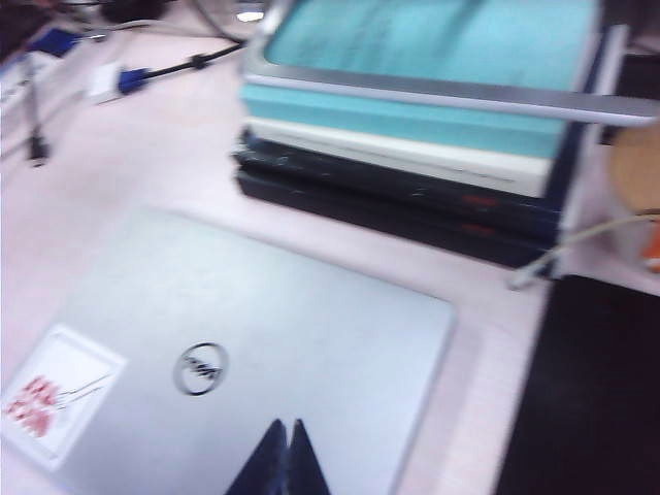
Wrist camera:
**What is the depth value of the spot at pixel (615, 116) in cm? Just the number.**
28.9

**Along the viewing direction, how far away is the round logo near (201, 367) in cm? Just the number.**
36.2

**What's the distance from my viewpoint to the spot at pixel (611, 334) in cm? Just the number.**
31.8

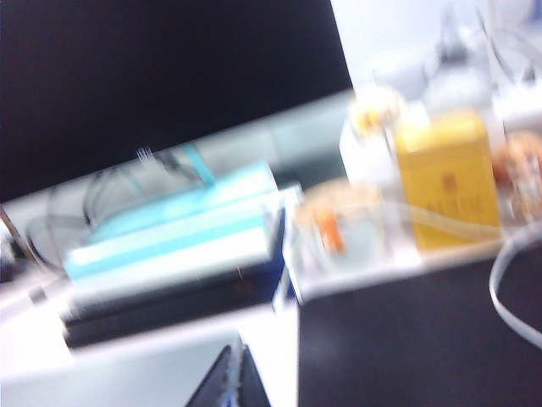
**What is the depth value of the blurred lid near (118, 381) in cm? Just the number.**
36.8

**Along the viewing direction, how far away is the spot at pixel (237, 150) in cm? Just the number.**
65.5

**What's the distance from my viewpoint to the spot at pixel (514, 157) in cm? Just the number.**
38.2

